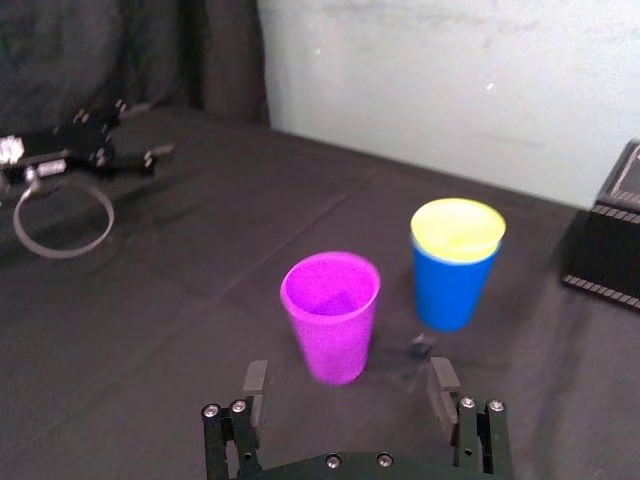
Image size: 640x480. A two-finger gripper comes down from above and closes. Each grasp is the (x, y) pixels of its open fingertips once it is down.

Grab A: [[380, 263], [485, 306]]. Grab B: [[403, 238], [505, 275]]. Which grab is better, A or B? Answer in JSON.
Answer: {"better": "B", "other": "slips"}

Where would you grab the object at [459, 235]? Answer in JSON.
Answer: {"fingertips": [[396, 247], [511, 265]]}

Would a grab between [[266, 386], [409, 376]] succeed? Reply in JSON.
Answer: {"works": false, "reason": "misses"}

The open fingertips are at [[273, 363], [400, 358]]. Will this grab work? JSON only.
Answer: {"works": false, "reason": "slips"}

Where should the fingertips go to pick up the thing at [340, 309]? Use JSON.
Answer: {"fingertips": [[271, 319], [393, 309]]}

